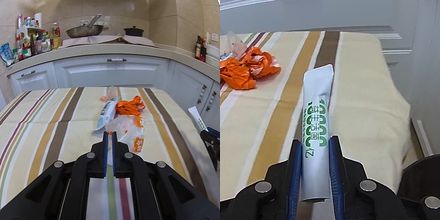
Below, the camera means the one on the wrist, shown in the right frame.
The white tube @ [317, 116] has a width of 17 mm.
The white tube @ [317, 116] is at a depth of 134 mm.
